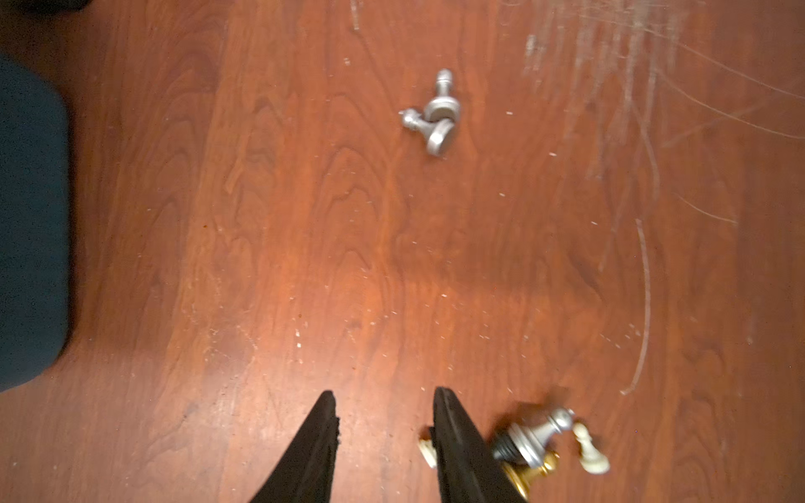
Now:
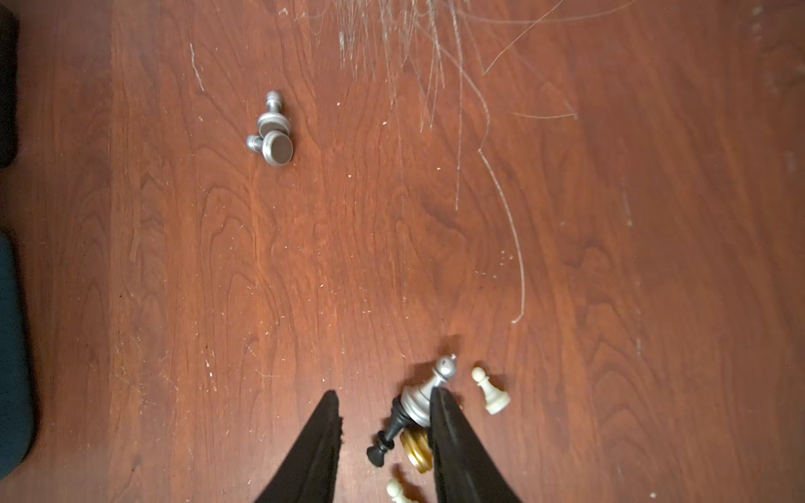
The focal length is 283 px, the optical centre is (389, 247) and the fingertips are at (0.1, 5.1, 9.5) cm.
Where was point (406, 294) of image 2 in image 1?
[528, 333]
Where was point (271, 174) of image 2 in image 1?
[416, 159]
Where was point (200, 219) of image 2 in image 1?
[321, 175]
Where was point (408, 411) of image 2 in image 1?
[520, 448]
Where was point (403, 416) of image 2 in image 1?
[509, 449]
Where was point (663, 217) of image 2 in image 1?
[779, 345]
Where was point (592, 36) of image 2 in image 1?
[774, 154]
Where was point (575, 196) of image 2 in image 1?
[711, 299]
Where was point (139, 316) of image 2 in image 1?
[224, 256]
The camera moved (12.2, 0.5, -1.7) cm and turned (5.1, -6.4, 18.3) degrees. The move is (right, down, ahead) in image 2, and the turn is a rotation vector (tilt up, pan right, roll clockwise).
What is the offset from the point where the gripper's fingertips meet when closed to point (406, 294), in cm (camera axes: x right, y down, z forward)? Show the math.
In image 1: (528, 333)
Lens distortion: small
Corrected for the turn = (528, 333) rotated by (-5.1, 6.4, -18.3) degrees = (600, 309)
Shift in x = 600 - 406 = 194 px
Pixels from centre = 600 - 389 = 211 px
Depth = (focal length * move right - pixels from centre * move ahead) / shift = (283 * 12.2 - 211 * (-1.7)) / 194 = (3452.6 - (-358.7)) / 194 = 3811.3 / 194 = 19.6 cm
Right of the camera ≈ 1.1 cm
Down from the camera ≈ 3.0 cm
From the fingertips = (right, down, depth) - fingertips = (1.1, 3.0, 19.6) - (0.1, 5.1, 9.5) = (1.0, -2.1, 10.1) cm
Between the fingers? no
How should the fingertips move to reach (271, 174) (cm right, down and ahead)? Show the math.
In image 1: (416, 159)
Lens distortion: small
Corrected for the turn = (416, 159) rotated by (-5.1, 6.4, -18.3) degrees = (422, 176)
Shift in x = 422 - 271 = 151 px
Pixels from centre = 422 - 389 = 33 px
Depth = (focal length * move right - pixels from centre * move ahead) / shift = (283 * 12.2 - 33 * (-1.7)) / 151 = (3452.6 - (-56.1)) / 151 = 3508.7 / 151 = 23.2 cm
Right of the camera ≈ -9.7 cm
Down from the camera ≈ -5.6 cm
From the fingertips = (right, down, depth) - fingertips = (-9.7, -5.6, 23.2) - (0.1, 5.1, 9.5) = (-9.8, -10.7, 13.7) cm
Between the fingers? no
